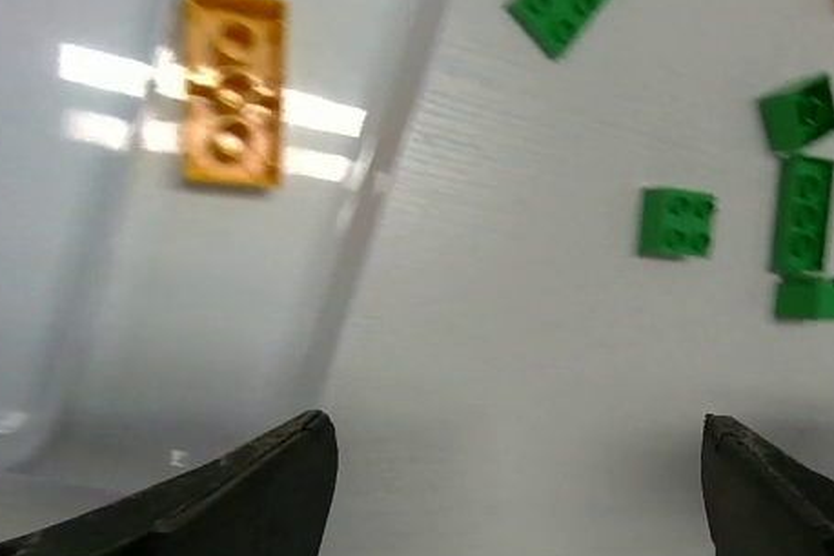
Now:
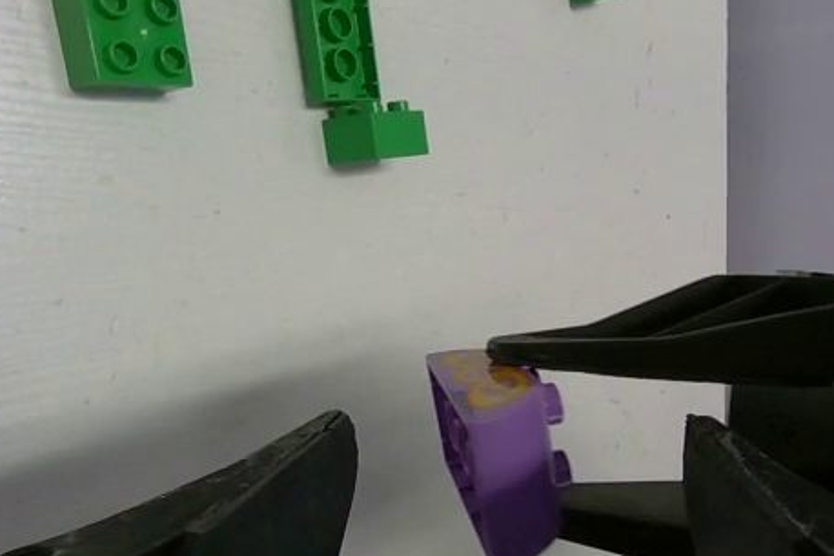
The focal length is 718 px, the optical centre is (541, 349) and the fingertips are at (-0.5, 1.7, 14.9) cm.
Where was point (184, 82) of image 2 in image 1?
[701, 254]
